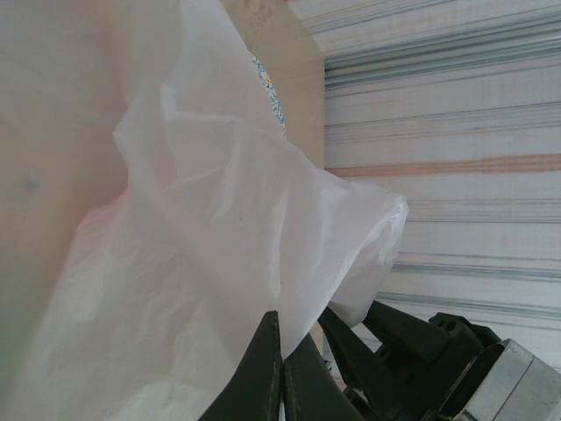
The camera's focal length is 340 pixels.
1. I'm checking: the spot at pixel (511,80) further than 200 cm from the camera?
No.
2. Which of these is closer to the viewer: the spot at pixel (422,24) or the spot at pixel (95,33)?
The spot at pixel (95,33).
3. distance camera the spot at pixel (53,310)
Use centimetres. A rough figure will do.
Approx. 24 cm.
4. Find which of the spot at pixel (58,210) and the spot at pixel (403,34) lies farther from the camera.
The spot at pixel (403,34).
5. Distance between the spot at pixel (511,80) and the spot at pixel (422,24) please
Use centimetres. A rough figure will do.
Approx. 22 cm.
